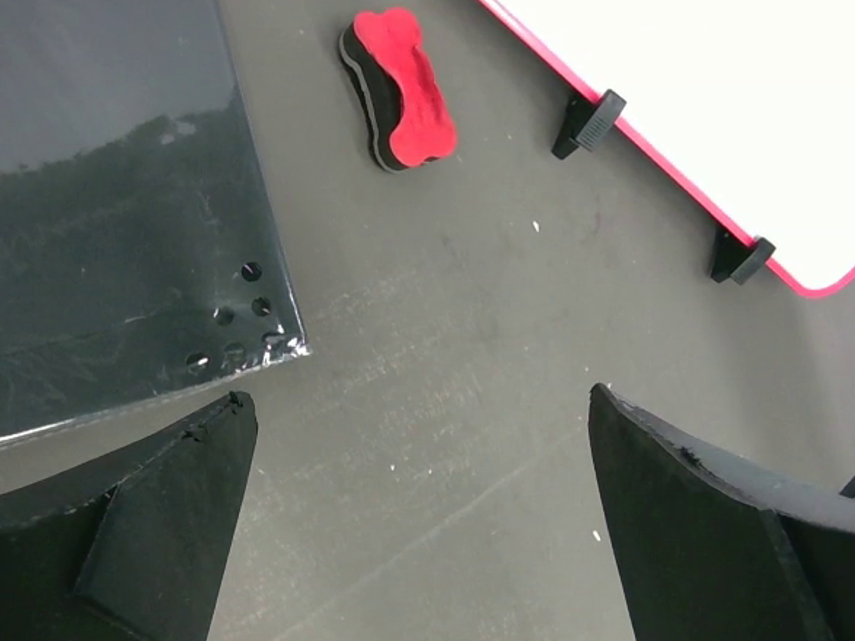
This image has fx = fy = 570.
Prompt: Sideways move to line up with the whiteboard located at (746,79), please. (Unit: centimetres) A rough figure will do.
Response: Right 19 cm

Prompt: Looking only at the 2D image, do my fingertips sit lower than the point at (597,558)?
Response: No

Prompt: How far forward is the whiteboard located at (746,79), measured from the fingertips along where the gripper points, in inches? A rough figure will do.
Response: Approx. 9 in

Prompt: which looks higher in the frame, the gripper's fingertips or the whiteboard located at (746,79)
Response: The whiteboard located at (746,79)

